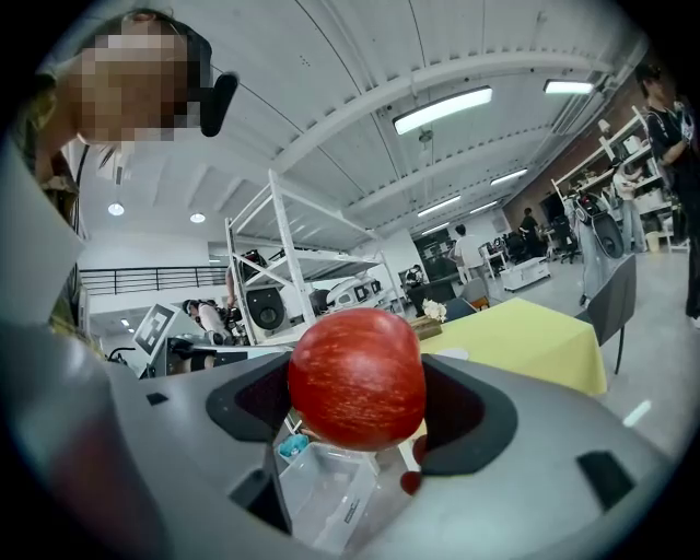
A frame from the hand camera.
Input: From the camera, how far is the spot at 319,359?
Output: 2.6in
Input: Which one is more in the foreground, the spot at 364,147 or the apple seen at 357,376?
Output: the apple seen at 357,376
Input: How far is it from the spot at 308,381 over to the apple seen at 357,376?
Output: 0.9in
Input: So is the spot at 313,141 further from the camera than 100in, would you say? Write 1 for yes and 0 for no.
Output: 0
